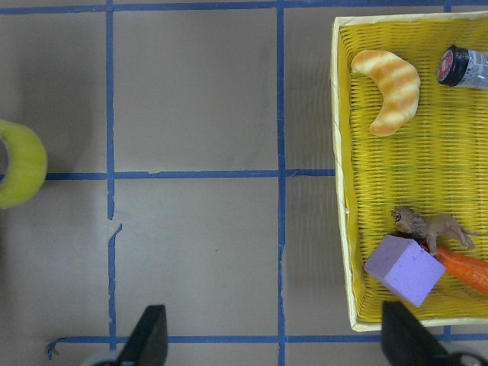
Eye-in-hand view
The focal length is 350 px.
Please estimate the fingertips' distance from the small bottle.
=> about 43.2 centimetres
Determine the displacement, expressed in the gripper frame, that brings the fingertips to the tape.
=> left 27.7 centimetres, up 3.9 centimetres, forward 26.3 centimetres
